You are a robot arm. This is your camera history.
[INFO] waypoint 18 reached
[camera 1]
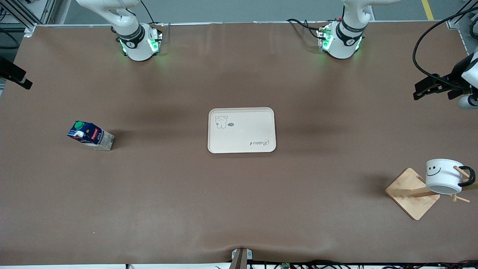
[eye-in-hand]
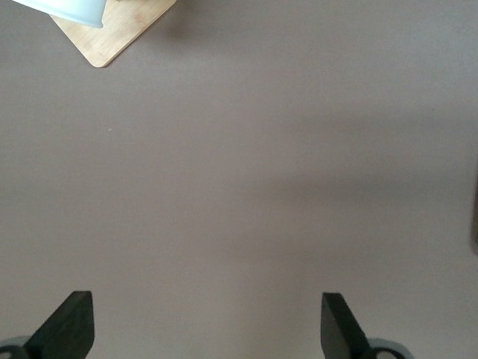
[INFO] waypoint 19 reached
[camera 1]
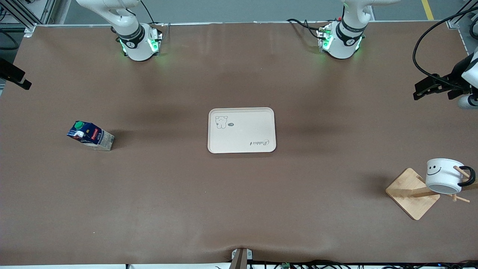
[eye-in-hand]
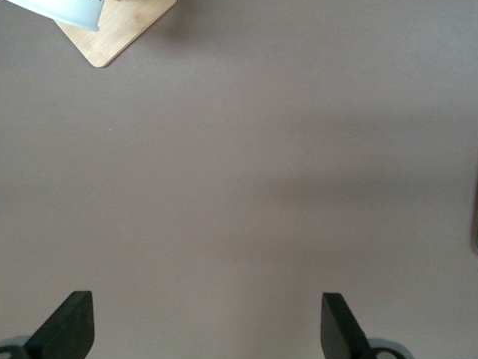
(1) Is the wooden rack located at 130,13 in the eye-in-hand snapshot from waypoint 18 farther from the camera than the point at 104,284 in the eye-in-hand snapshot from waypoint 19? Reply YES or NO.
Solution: NO
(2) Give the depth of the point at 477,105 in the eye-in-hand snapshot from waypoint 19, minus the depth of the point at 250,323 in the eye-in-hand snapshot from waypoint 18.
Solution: -0.094 m
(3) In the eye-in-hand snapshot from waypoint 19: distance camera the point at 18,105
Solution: about 0.573 m
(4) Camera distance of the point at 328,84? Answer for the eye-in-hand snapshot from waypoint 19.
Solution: about 0.560 m
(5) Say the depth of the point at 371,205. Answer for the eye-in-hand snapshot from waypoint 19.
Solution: about 0.605 m
